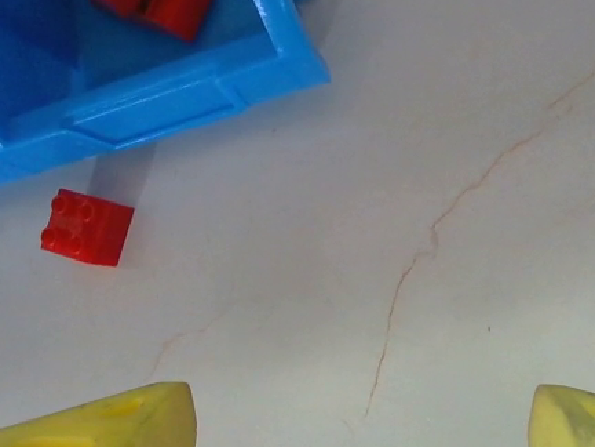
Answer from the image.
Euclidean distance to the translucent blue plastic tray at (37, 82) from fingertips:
249mm
